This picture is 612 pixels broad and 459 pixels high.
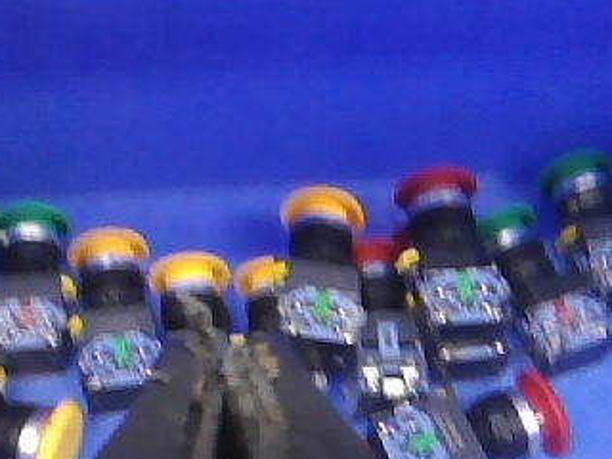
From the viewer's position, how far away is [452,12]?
421mm

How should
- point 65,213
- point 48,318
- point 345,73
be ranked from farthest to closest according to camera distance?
point 65,213 > point 345,73 > point 48,318

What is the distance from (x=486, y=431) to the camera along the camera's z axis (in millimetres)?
402

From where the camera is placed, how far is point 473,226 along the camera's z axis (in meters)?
0.431

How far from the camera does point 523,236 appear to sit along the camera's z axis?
0.459m

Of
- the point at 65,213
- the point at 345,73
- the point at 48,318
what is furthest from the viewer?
the point at 65,213

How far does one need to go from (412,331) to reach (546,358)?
0.204ft

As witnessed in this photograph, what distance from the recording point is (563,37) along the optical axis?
444 mm

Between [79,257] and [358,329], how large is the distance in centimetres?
13.5

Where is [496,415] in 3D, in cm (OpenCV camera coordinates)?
(7.8, 7.7, 40.3)

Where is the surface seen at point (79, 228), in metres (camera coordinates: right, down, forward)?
(-0.115, 0.000, 0.470)

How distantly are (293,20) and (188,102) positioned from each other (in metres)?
0.066

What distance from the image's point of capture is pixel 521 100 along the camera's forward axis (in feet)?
1.554

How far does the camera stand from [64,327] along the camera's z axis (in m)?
0.408

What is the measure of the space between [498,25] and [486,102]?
4.9 cm

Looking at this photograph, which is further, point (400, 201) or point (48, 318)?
point (400, 201)

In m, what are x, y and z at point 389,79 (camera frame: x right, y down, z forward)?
(0.039, -0.071, 0.448)

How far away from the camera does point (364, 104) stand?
458 mm

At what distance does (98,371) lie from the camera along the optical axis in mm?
397

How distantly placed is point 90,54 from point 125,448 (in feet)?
1.125

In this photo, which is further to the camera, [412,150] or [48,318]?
[412,150]

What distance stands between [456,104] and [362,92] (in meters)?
0.049

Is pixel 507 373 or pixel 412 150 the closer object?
pixel 507 373
